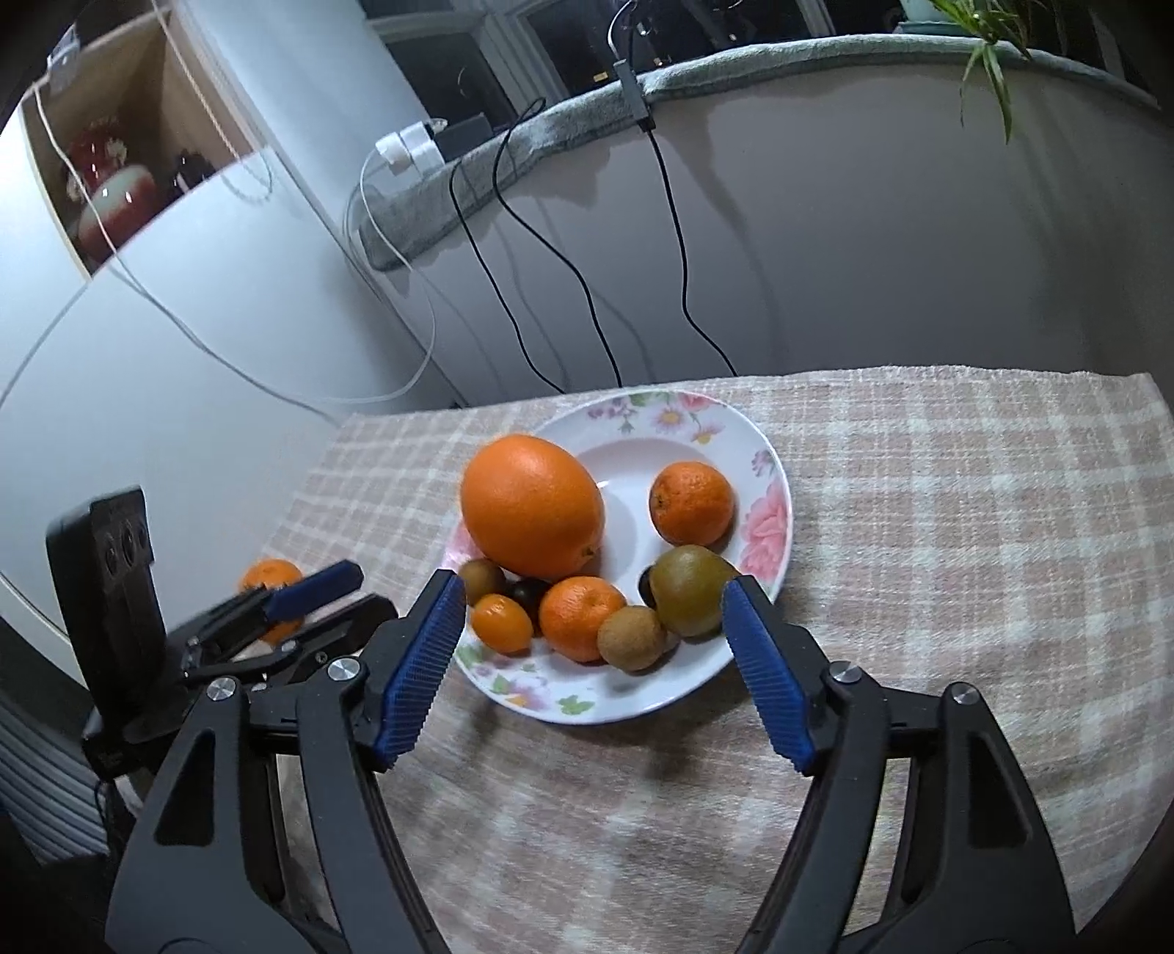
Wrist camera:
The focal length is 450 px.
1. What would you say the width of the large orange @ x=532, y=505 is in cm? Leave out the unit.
7.4
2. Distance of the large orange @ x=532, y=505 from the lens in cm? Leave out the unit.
19.3
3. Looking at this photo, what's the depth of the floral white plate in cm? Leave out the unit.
25.3
